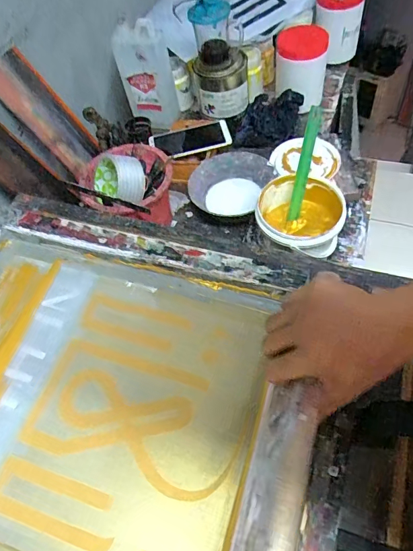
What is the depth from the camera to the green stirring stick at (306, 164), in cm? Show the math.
Opposite edges: (318, 106), (290, 221)
True size across the view ≈ 17.2 cm
Apparent size = √((318 - 290)² + (221 - 106)²) = 118 px
Focal length ≈ 400 px
Depth = focal length · true size / apparent size = 400 · 17.2 / 118 = 58.3 cm
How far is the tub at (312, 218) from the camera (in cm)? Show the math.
Opposite edges: (255, 216), (346, 216)
True size across the view ≈ 13.8 cm
Apparent size = 346 - 255 = 91 px
Depth = focal length · true size / apparent size = 400 · 13.8 / 91 = 60.7 cm
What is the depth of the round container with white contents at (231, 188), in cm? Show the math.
Opposite edges: (189, 177), (274, 177)
True size across the view ≈ 15.7 cm
Apparent size = 274 - 189 = 85 px
Depth = focal length · true size / apparent size = 400 · 15.7 / 85 = 73.9 cm
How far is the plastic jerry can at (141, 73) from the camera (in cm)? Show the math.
Opposite edges: (125, 21), (159, 129)
True size across the view ≈ 23.7 cm
Apparent size = √((159 - 125)² + (129 - 21)²) = 113 px
Depth = focal length · true size / apparent size = 400 · 23.7 / 113 = 83.9 cm
